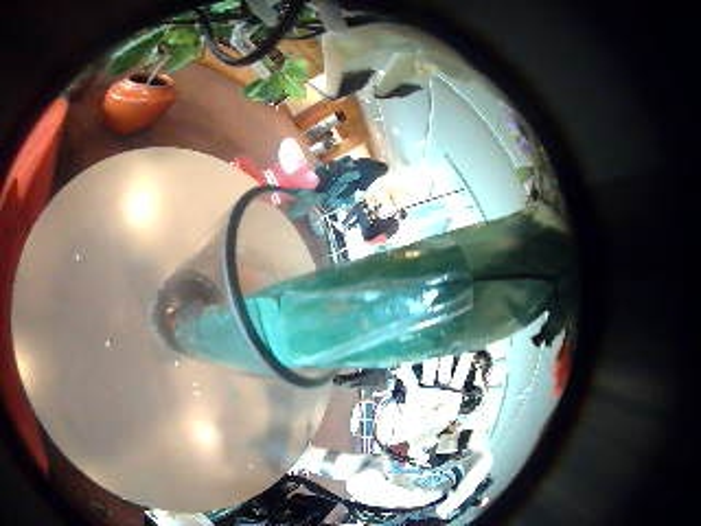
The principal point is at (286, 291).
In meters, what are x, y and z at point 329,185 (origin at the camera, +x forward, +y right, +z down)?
(2.032, 0.624, -1.516)

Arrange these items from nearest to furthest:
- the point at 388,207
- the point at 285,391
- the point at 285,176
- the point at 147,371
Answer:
the point at 147,371, the point at 285,391, the point at 285,176, the point at 388,207

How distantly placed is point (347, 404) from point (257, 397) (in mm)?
2659

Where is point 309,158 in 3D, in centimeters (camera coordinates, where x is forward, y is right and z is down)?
(411.9, 74.2, -407.2)

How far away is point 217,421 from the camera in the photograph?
0.23 metres

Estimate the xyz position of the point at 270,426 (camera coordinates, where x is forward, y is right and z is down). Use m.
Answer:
(0.313, -0.035, 0.314)

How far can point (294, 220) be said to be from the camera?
0.309 feet

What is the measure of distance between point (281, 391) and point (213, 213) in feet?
1.50

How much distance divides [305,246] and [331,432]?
101.08 inches

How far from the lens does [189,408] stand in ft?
0.68

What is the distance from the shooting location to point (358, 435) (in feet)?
7.34

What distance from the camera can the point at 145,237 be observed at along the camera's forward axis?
8.44 inches

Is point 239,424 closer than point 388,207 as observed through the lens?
Yes

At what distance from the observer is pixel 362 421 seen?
247.3cm

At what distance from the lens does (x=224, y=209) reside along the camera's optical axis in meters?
0.36

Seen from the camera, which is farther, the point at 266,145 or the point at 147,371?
the point at 266,145

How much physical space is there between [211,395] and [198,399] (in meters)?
0.03

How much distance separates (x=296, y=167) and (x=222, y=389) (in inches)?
56.59

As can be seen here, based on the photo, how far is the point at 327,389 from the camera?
0.53 m

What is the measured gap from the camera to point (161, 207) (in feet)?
0.79

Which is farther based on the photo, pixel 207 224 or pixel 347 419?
pixel 347 419

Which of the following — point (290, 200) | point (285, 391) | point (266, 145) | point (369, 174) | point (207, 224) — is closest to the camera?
point (290, 200)

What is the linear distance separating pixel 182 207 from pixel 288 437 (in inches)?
23.57
